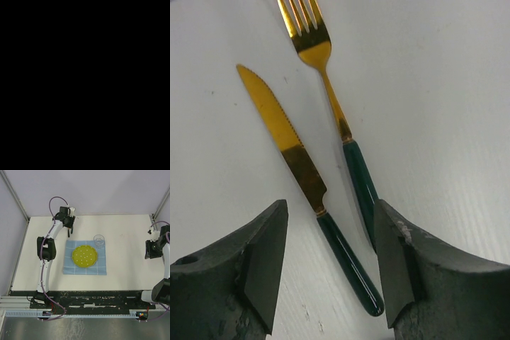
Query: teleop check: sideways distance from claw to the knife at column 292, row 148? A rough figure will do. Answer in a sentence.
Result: It comes to 1 inch left.
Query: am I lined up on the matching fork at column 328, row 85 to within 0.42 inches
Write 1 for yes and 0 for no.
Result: 0
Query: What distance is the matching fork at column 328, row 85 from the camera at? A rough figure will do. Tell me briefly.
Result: Maybe 7 inches.
